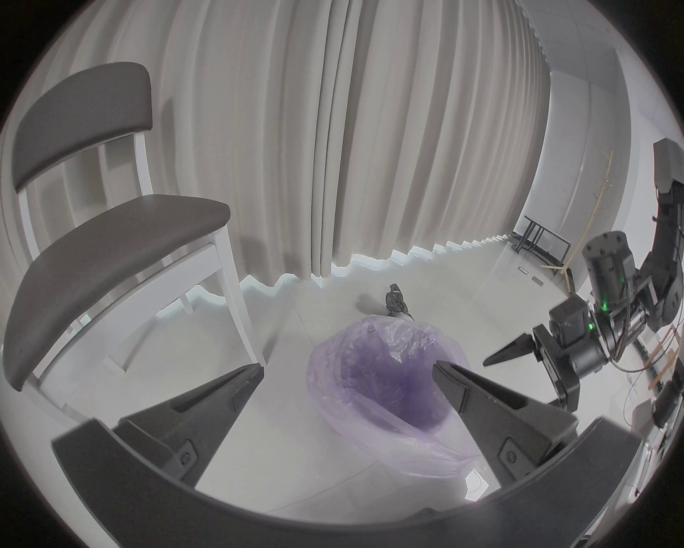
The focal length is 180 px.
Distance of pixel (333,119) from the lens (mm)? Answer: Its depth is about 449 mm.
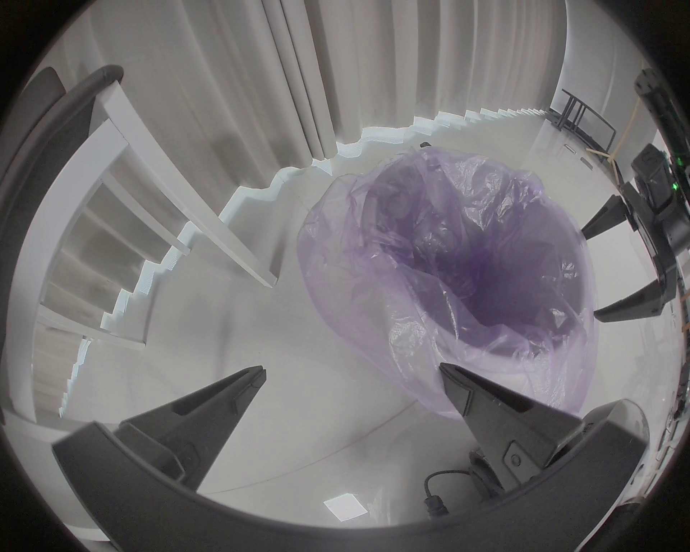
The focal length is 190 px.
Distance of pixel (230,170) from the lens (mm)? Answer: Its depth is about 475 mm.
